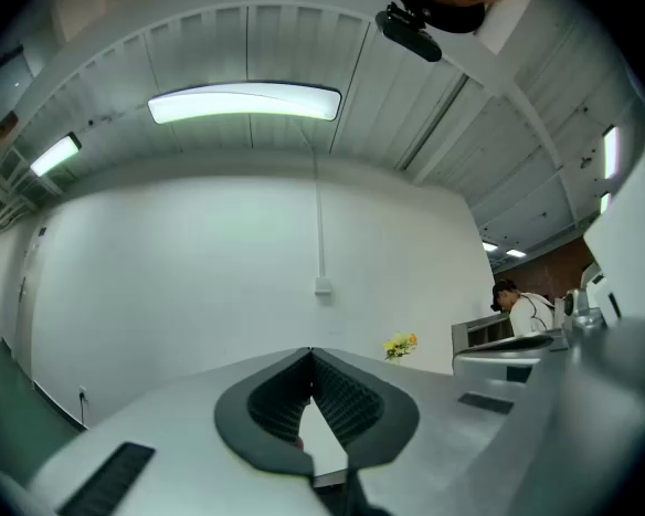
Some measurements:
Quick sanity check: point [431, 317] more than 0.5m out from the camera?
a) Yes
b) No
a
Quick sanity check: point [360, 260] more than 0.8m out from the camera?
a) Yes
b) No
a
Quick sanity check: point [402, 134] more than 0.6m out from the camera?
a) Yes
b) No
a
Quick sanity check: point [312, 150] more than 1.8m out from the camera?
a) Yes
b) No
b
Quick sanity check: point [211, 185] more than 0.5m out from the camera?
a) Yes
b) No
a
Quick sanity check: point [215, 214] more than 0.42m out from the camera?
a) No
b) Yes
b
